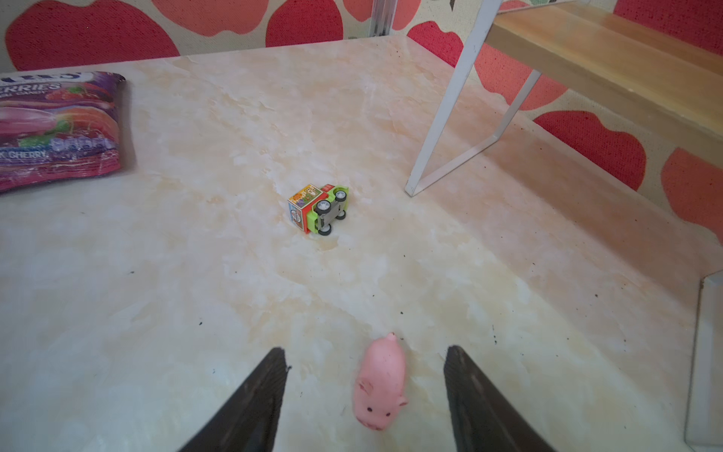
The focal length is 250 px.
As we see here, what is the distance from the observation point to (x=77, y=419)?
5.58 inches

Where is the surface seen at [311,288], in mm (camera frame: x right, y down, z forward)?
(-42, 54, 208)

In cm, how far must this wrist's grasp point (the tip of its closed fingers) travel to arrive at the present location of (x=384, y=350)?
9.3

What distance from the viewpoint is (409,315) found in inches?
8.22

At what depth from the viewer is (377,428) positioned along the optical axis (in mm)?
160

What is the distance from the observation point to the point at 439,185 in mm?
310

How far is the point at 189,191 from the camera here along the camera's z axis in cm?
24.2

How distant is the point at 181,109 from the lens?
306mm

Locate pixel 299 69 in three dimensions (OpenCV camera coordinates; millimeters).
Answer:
(-104, -226, 412)

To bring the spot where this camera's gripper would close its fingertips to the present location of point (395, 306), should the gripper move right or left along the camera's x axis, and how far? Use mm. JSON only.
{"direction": "right", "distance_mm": 27}

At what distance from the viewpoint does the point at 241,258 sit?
0.695ft

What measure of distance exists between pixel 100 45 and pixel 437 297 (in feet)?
1.801

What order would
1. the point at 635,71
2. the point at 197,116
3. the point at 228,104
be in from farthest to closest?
the point at 228,104 → the point at 197,116 → the point at 635,71

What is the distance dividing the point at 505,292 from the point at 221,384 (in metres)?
0.239

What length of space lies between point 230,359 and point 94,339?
3.39 inches

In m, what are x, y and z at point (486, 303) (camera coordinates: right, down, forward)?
(0.111, 0.072, 0.227)

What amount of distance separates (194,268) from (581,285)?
36.3cm

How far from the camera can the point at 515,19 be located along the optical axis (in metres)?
0.176

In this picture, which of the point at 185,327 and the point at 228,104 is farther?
the point at 228,104

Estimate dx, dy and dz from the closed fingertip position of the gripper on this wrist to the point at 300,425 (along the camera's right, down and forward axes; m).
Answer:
(-0.039, 0.069, 0.061)

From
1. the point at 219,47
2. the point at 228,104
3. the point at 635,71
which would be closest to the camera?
the point at 635,71

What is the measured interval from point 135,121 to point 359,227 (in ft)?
0.903

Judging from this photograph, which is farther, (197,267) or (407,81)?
(407,81)

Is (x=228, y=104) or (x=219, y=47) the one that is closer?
(x=228, y=104)

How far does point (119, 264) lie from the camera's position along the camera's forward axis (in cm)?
19.3

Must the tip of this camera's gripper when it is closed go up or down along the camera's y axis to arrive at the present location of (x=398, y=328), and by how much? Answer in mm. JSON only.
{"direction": "down", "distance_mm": 31}

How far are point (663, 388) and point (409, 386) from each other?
219 millimetres
